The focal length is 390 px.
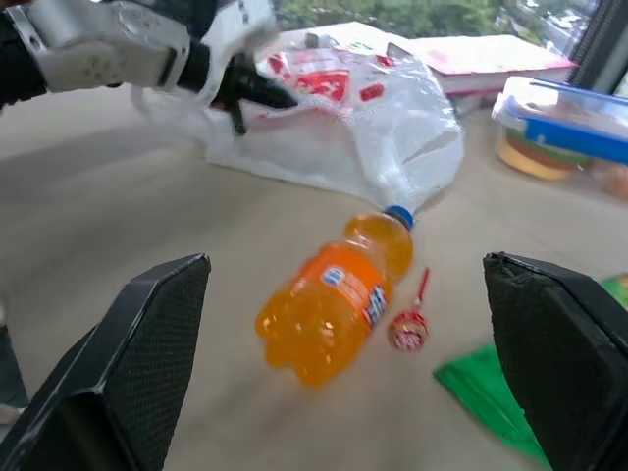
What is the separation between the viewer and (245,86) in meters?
0.384

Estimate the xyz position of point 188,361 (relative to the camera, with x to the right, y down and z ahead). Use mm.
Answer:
(-26, 27, 84)

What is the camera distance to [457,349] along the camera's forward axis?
0.251m

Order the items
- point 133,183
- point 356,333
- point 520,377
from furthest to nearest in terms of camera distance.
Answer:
1. point 133,183
2. point 356,333
3. point 520,377

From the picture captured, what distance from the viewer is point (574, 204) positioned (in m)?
0.403

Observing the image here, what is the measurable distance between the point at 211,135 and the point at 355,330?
0.998ft

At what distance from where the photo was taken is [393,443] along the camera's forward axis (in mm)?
206

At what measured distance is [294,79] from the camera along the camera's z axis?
484 millimetres

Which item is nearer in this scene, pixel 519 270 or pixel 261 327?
pixel 519 270

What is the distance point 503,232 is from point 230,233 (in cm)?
25.0

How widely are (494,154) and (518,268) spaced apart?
440 millimetres

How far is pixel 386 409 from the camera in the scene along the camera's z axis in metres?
0.220

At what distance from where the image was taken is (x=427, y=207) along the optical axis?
0.377m

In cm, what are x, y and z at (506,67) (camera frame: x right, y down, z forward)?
(28.6, -24.5, 55.5)

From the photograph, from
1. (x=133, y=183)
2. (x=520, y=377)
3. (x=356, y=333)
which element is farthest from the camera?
(x=133, y=183)

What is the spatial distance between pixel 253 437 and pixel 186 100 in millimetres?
311

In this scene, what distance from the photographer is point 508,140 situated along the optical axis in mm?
434

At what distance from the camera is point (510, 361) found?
0.079 m

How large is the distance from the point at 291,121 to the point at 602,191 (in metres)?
0.352

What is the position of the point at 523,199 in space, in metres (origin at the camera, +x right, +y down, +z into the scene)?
(0.225, -0.038, 0.404)

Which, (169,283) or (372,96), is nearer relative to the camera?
(169,283)

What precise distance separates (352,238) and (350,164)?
5.56 inches
